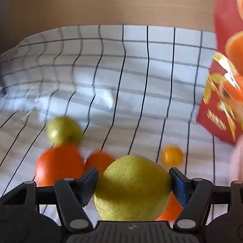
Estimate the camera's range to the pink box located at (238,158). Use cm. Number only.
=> 21.6
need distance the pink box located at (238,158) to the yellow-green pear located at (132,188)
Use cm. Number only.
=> 19.3
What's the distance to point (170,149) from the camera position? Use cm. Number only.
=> 25.8
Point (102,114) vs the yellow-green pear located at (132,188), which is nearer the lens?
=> yellow-green pear located at (132,188)
